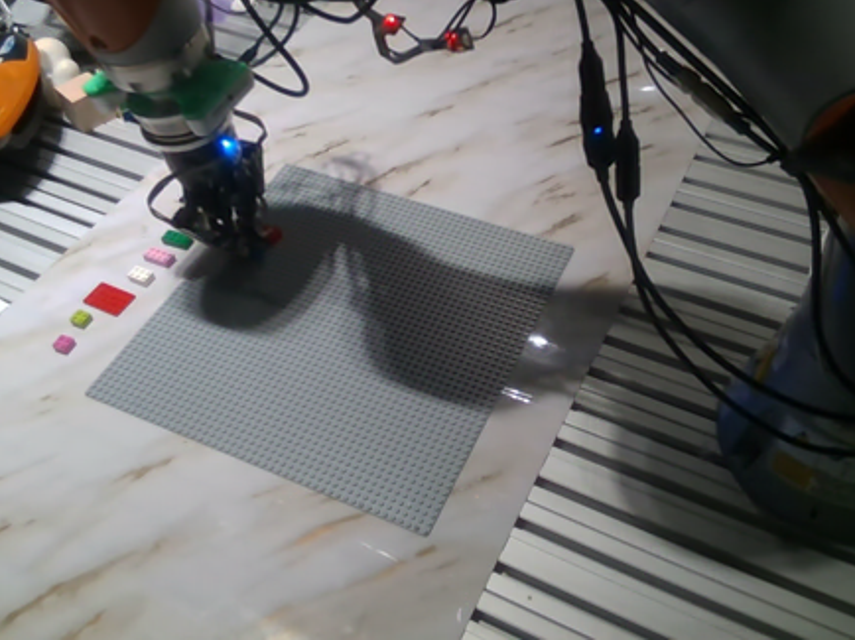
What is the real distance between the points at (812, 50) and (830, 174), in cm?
7.1
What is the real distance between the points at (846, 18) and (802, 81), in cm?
3.8
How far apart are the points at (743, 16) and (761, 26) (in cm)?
1.1
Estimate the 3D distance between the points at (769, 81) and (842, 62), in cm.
4.1
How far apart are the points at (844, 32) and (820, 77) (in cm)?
2.6
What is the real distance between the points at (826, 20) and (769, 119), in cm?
6.7
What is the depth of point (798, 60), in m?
0.490
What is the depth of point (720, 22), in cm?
50.2
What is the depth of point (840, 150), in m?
0.497
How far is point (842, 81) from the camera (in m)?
0.482
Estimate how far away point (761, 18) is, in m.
0.487
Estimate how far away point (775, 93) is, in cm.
51.0
